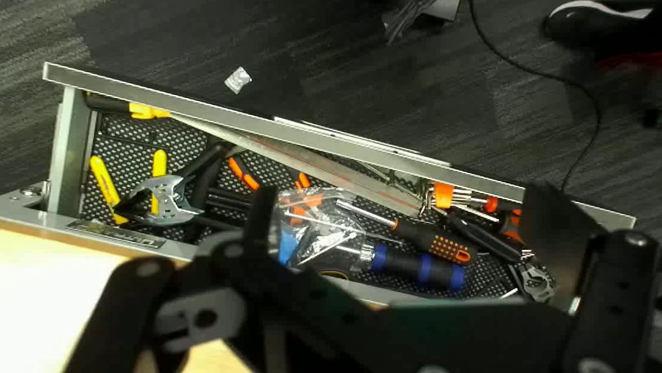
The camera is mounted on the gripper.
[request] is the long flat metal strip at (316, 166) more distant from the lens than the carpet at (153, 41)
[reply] No.
